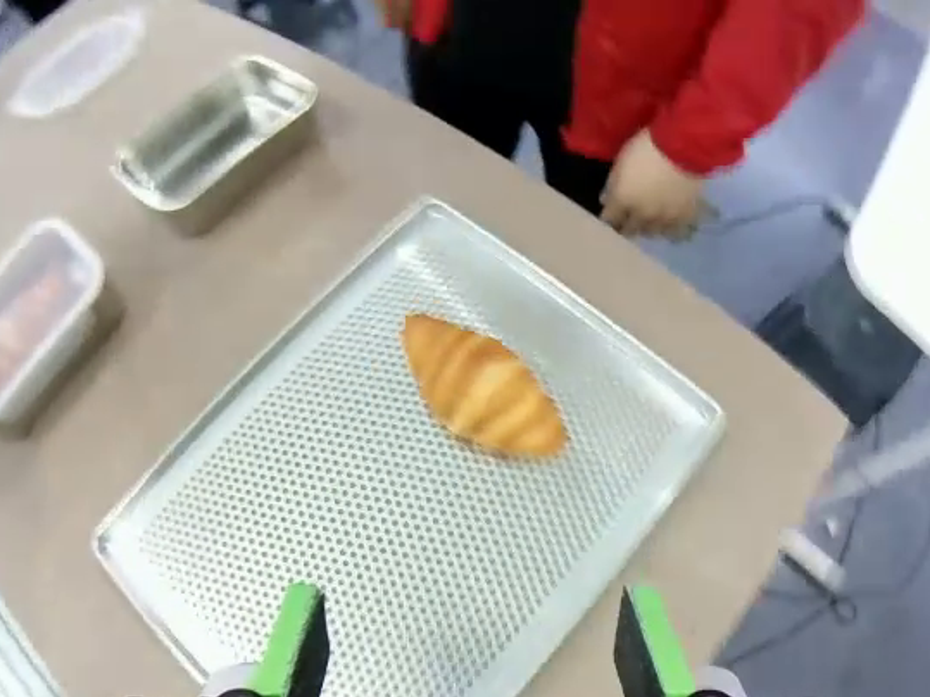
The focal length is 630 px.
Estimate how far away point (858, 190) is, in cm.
165.8
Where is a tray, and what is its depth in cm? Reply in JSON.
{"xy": [354, 551], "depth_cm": 43.3}
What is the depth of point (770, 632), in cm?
126.4
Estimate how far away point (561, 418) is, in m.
0.466
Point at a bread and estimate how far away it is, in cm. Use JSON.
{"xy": [485, 389], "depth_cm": 42.1}
